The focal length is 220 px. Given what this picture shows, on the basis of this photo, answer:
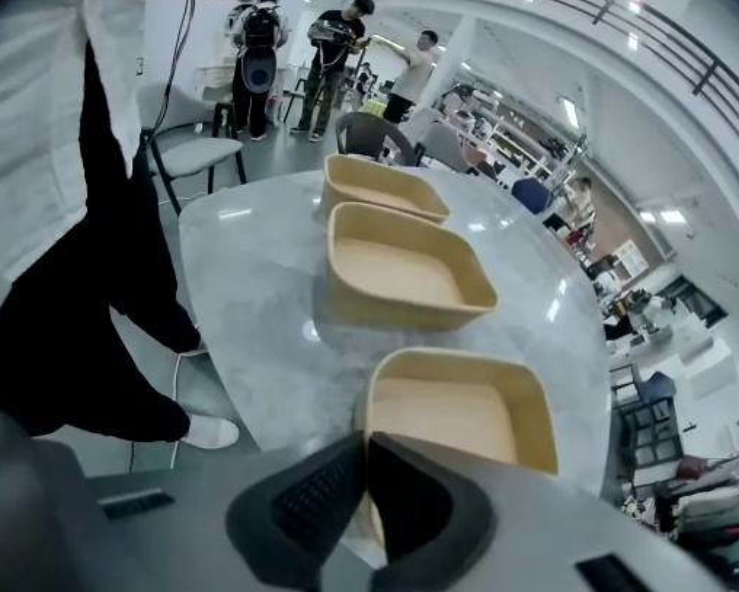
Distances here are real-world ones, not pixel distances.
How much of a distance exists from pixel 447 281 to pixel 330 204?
0.161 metres

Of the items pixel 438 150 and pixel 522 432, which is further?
pixel 438 150

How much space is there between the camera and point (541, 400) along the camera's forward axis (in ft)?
0.461

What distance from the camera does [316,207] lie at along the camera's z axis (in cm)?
26.7

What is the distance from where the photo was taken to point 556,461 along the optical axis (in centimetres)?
11.5

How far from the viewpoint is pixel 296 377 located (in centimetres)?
14.3

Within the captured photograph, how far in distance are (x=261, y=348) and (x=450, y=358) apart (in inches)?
5.33

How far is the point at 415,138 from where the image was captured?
6.892 feet

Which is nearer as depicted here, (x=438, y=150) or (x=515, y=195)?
(x=438, y=150)

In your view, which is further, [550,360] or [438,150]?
[438,150]

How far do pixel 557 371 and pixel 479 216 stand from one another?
1.201 ft

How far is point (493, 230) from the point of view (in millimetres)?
449

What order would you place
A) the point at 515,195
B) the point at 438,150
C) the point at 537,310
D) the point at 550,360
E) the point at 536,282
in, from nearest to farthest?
the point at 550,360, the point at 537,310, the point at 536,282, the point at 438,150, the point at 515,195

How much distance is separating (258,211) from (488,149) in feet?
11.755

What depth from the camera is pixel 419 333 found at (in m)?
0.201

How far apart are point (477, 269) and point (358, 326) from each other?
147 mm

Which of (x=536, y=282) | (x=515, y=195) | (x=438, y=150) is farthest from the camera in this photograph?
(x=515, y=195)

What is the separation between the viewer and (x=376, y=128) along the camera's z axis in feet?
4.081

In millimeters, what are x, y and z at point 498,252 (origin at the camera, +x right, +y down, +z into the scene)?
(245, -88, 385)

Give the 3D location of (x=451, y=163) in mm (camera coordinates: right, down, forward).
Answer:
(608, -1008, 1495)

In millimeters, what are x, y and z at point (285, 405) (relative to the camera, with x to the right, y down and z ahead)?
(-56, 72, 129)

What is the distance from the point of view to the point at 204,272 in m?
0.164

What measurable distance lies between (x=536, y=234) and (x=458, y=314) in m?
0.684
